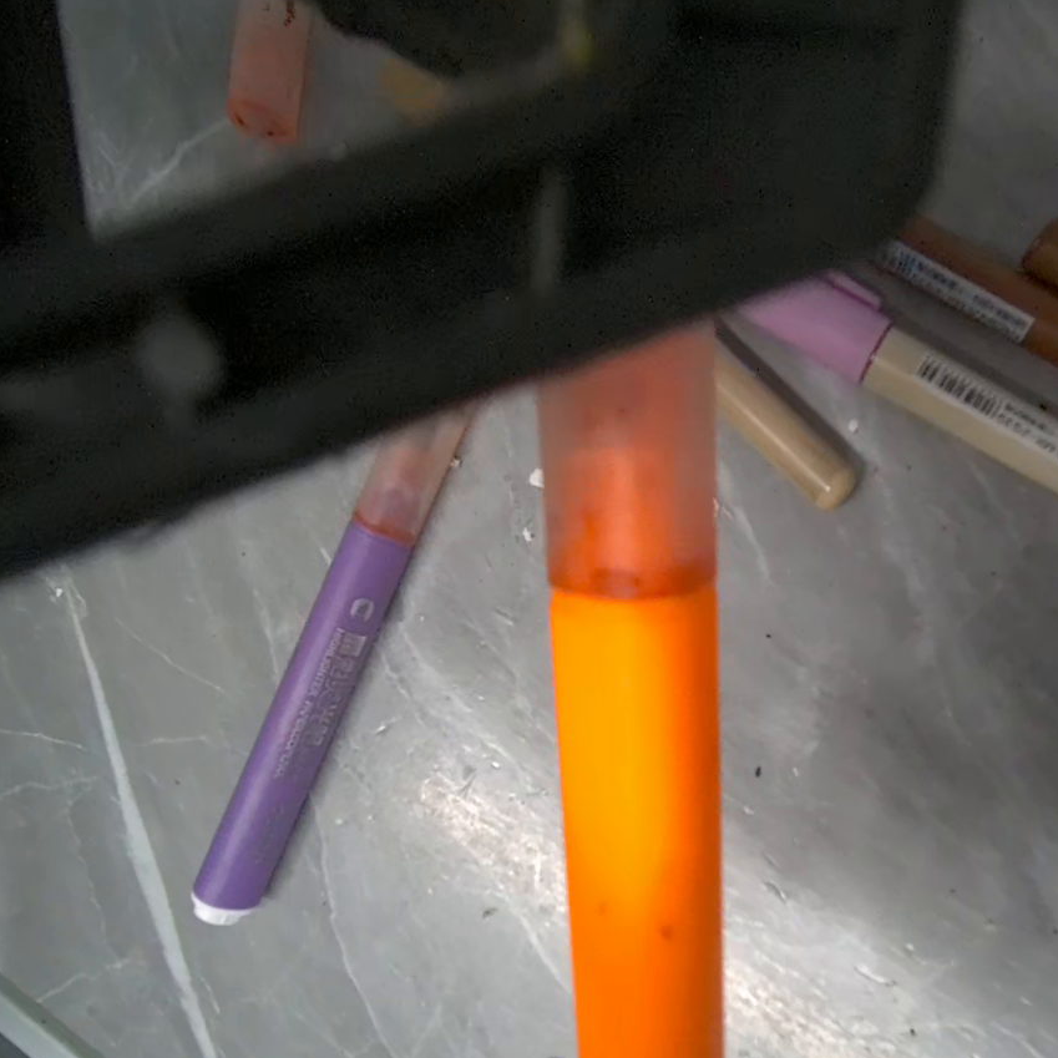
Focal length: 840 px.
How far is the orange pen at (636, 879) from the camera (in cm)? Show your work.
Physical size: about 1.4 cm
Edge pixels: (567, 881), (721, 877)
Size in the image = sqrt((721 - 567)^2 + (881 - 877)^2) = 154 px
Depth = focal length * physical size / size in the image = 840 * 1.4 / 154 = 7.6 cm
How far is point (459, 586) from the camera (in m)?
0.197
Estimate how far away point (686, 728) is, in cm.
7.4
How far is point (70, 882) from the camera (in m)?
0.224
